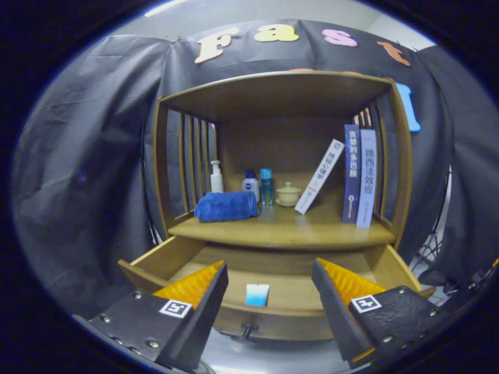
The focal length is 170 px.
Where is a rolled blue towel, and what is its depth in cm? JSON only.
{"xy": [226, 205], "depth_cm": 43.8}
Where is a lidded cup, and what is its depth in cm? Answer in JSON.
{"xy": [289, 194], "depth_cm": 53.6}
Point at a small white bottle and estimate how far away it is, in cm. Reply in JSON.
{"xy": [250, 185], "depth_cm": 60.2}
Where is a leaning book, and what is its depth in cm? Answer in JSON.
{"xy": [319, 176], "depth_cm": 44.3}
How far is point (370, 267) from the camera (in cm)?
34.0
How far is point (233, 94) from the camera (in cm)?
35.4
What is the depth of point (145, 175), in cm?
64.6
